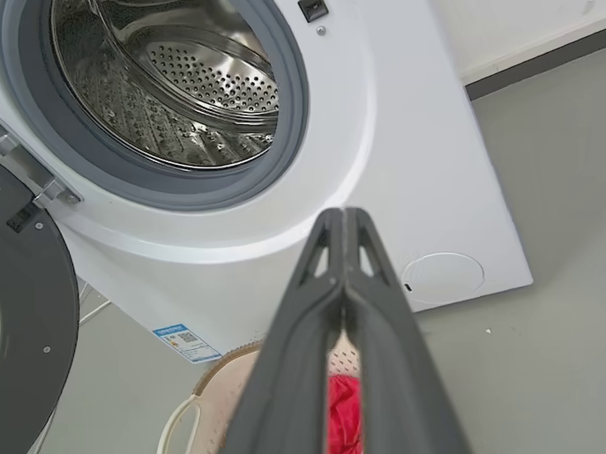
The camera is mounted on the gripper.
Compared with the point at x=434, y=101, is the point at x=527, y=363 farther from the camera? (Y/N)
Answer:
Y
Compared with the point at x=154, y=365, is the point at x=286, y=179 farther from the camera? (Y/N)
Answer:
N
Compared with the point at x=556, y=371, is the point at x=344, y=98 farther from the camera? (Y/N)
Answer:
N
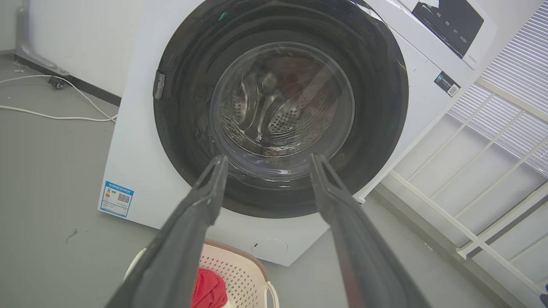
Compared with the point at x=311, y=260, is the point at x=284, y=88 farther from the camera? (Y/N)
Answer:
N
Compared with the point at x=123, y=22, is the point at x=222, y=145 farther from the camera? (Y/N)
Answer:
N
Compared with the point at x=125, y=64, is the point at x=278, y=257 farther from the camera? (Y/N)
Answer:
N
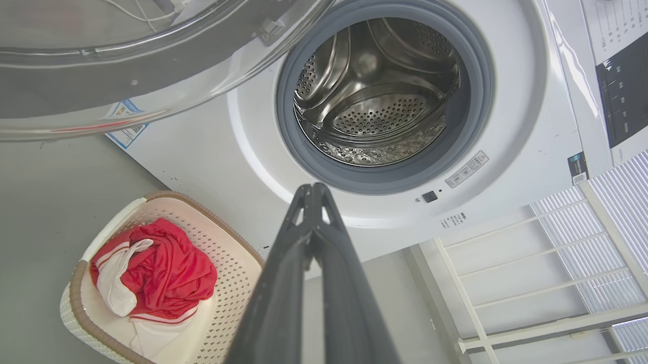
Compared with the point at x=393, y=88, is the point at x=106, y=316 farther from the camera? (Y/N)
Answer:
N
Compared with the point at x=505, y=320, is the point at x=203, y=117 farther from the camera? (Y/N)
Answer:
N
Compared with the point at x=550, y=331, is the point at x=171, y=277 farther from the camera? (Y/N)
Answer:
N
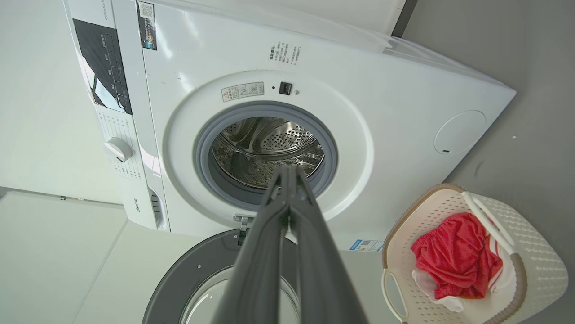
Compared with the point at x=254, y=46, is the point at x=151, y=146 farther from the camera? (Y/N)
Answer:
Y
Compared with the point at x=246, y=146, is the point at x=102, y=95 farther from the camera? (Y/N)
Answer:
N
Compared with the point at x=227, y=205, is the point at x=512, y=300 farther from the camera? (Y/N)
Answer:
N
